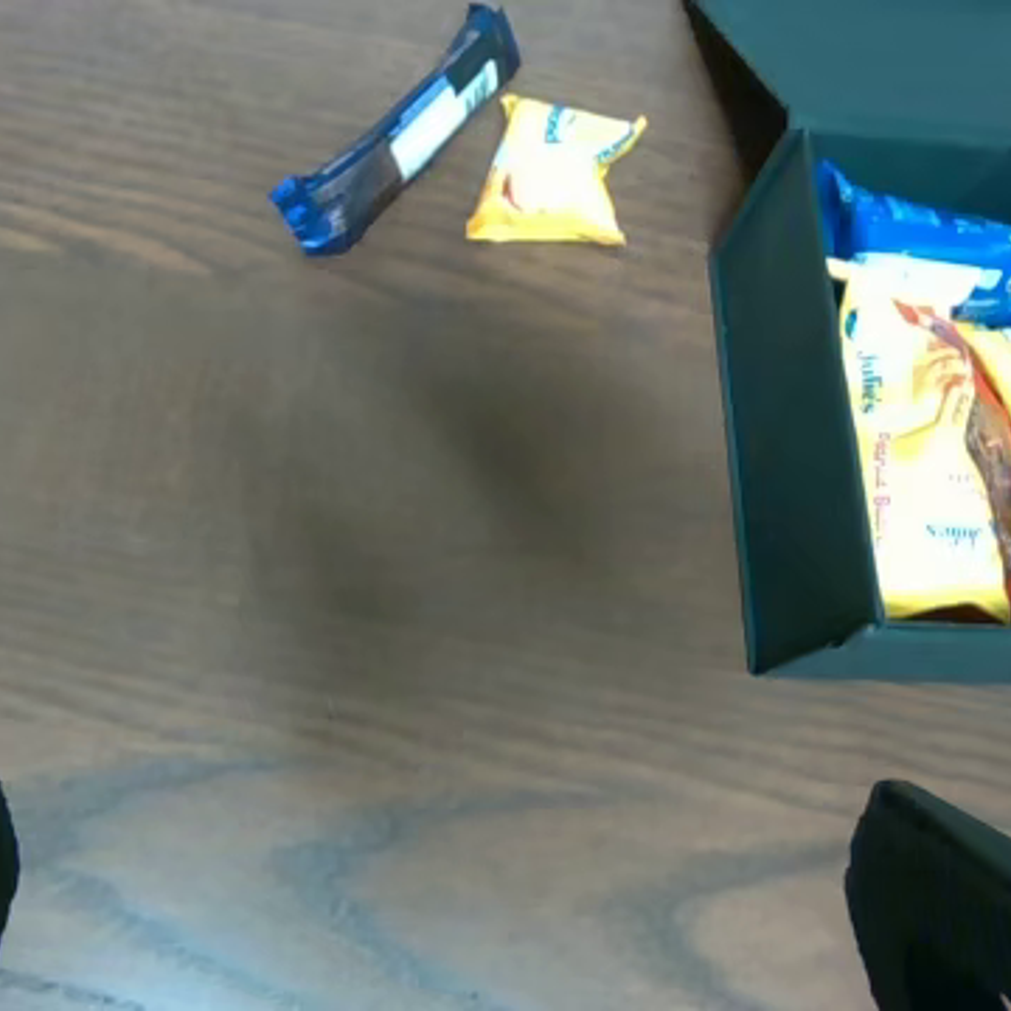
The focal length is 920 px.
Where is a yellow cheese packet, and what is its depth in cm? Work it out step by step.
Position in the image: (546, 200)
Opposite edges: (544, 240), (567, 107)
Span in pixels = sqrt((567 - 544)^2 + (240 - 107)^2) = 135 px
Actual span ≈ 5.5 cm
Depth = focal length * actual span / span in pixels = 920 * 5.5 / 135 = 37.5 cm
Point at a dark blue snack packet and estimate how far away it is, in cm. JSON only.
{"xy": [327, 200], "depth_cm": 35.4}
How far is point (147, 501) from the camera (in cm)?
33.2
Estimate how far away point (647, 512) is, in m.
0.347
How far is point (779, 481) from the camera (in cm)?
31.7
